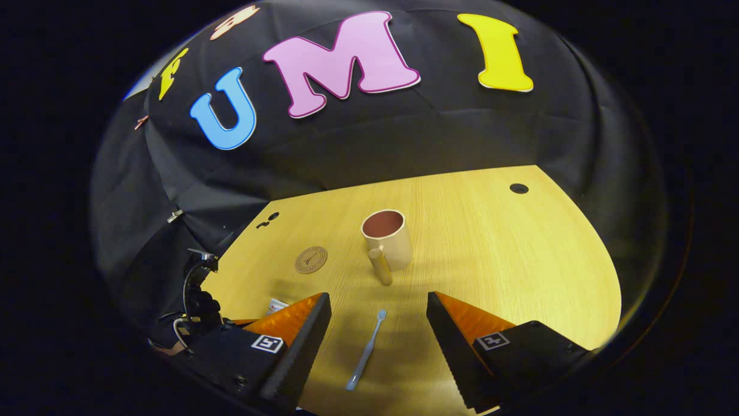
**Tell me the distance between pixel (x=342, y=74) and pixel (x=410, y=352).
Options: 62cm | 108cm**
62cm

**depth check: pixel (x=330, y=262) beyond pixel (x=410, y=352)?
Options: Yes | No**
Yes

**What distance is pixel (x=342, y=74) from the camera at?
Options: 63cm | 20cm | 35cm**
35cm

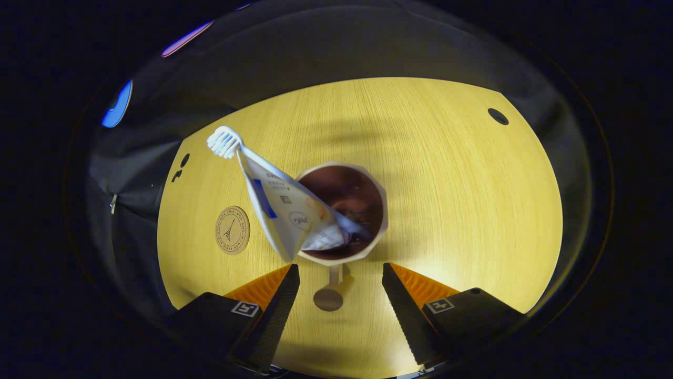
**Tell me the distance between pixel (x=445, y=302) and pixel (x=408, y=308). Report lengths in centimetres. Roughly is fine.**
3cm.

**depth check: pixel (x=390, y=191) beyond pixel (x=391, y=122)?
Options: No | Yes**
No

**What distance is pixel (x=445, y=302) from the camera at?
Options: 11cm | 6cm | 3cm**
6cm

